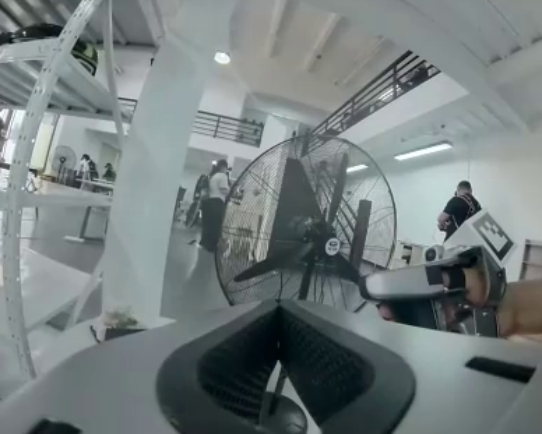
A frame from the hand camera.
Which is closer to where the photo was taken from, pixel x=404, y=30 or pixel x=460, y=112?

pixel x=404, y=30

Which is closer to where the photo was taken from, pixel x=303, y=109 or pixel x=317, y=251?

pixel x=317, y=251

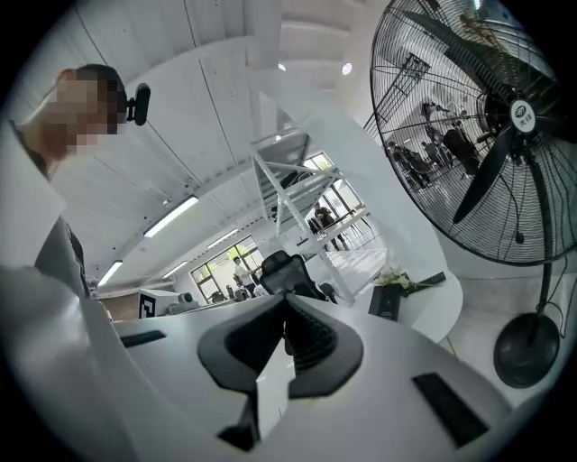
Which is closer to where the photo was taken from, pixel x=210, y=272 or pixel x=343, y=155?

pixel x=343, y=155

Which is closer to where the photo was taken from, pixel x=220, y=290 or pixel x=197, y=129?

pixel x=197, y=129

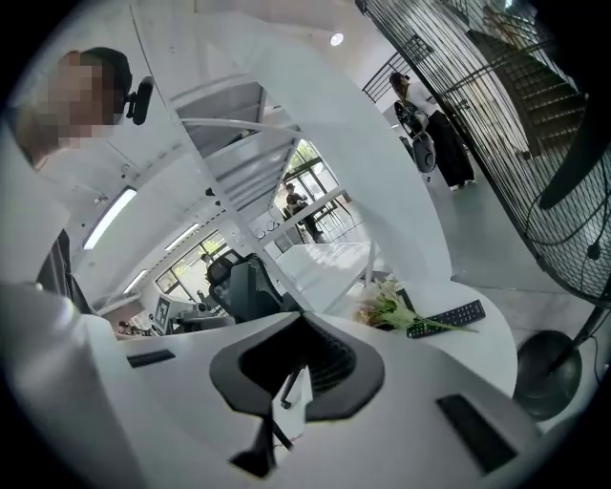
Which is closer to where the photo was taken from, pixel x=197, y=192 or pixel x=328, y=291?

pixel x=328, y=291

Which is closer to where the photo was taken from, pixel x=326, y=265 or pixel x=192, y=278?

pixel x=326, y=265

